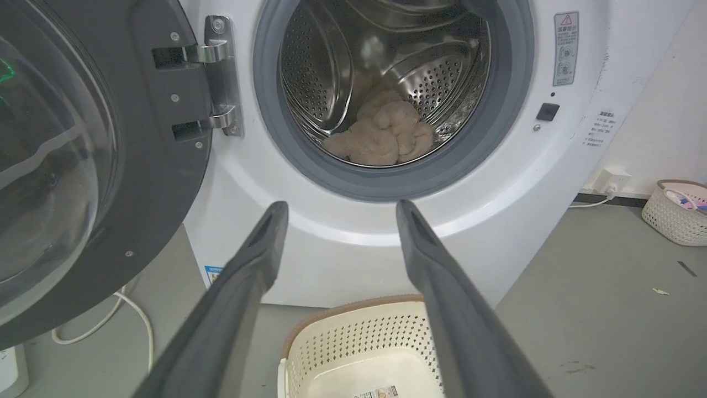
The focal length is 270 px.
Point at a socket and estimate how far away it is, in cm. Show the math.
Location: (612, 176)
Edge pixels: (603, 193), (619, 168)
Apparent size = √((619 − 603)² + (193 − 168)²) = 30 px
Actual size ≈ 11.2 cm
Distance = focal length × actual size ÷ apparent size = 270 × 11.2 ÷ 30 = 100.8 cm
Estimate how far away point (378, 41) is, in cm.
63.6
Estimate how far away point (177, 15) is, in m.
0.241
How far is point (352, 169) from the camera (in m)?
0.466
